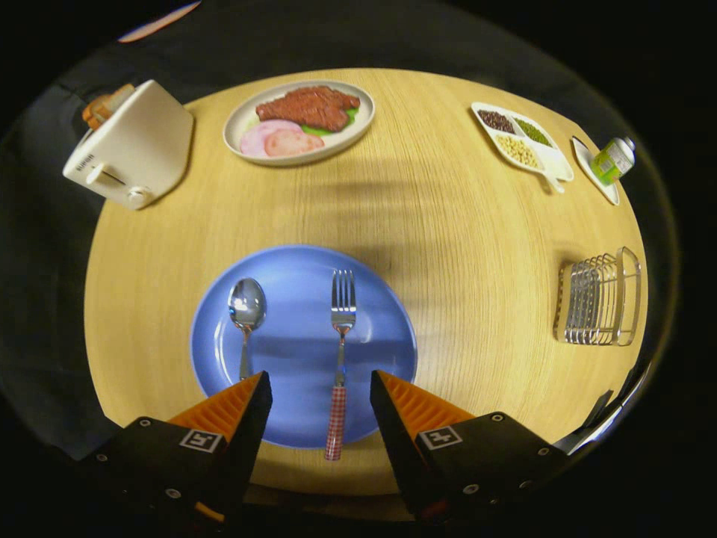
the spot at pixel x=512, y=175 depth	24.0 cm
the blue plate seen at x=299, y=299 ↔ the steel fork seen at x=342, y=326 distance	4.9 cm
line length the spot at pixel x=128, y=291 to the spot at pixel x=469, y=331	43.1 cm
the steel fork seen at x=342, y=326 observed depth	19.9 cm
the spoon seen at x=246, y=310 distance from viewpoint	20.3 cm
direct distance the spoon seen at x=246, y=310–the spot at pixel x=485, y=231	25.2 cm
distance from camera to the blue plate seen at x=299, y=299	21.4 cm
dist the spot at pixel x=512, y=175 to the spot at pixel x=158, y=273	46.9 cm
